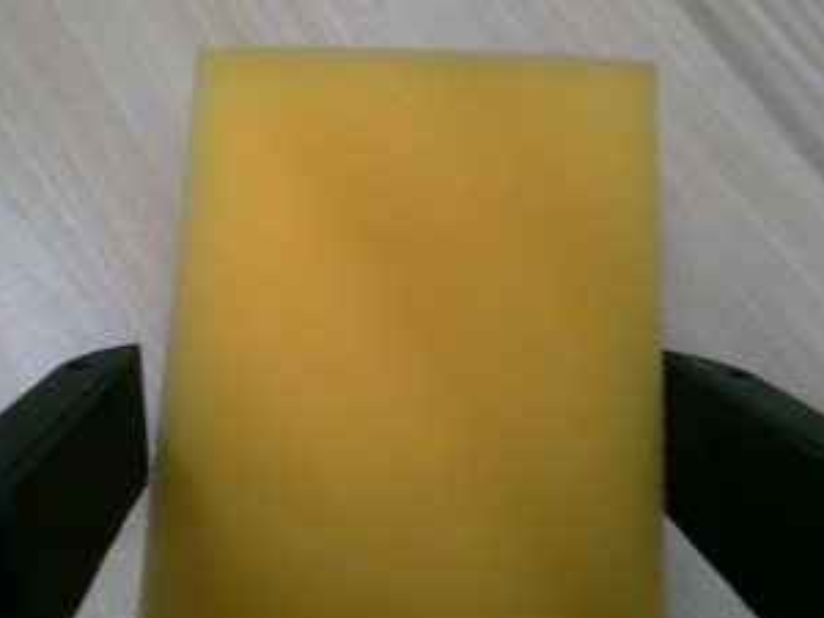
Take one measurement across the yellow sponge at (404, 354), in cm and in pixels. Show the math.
Physical span ≈ 6.6 cm
Opposite edges: (168, 354), (657, 354)
Span in pixels = 657 - 168 = 489 px
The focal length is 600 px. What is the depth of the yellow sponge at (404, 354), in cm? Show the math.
Depth = focal length · physical span / span in pixels = 600 · 6.6 / 489 = 8.1 cm
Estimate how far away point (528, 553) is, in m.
0.076
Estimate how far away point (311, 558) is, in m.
0.077
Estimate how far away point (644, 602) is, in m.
0.077
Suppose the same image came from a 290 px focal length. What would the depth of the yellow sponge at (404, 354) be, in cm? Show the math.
Depth = focal length · physical span / span in pixels = 290 · 6.6 / 489 = 3.9 cm
